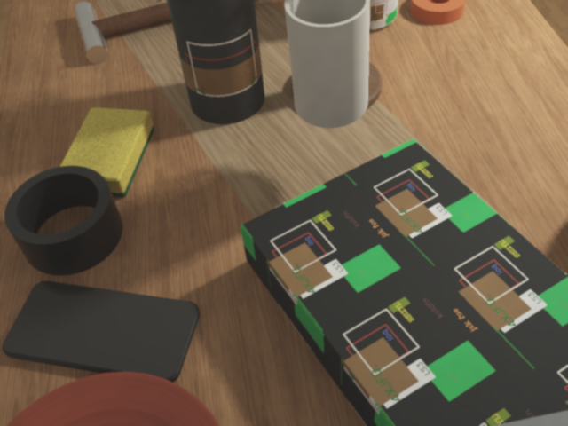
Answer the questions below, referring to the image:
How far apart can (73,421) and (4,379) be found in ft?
0.28

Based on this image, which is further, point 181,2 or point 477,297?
point 181,2

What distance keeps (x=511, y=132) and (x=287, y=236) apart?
0.30 metres

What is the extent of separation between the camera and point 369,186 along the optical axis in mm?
588

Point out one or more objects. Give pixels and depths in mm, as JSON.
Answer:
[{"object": "hammer", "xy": [114, 26], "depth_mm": 847}, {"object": "sponge", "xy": [112, 145], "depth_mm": 685}, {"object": "phone", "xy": [103, 330], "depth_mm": 561}]

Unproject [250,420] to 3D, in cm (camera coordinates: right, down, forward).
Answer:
(-2.6, 16.2, 50.9)

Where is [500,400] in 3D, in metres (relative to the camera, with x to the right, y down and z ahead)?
(0.149, 0.129, 0.450)

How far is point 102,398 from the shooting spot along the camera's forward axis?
0.51 m

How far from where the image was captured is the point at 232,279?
1.961 feet

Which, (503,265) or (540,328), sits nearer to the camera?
(540,328)

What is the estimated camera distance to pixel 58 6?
3.030ft

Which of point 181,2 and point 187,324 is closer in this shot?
point 187,324

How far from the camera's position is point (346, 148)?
699mm

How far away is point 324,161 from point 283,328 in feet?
0.67

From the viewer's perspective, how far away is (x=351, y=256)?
1.767 feet

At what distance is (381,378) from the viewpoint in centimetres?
46.7

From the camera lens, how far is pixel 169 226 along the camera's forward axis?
0.64 meters

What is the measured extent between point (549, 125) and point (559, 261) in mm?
183
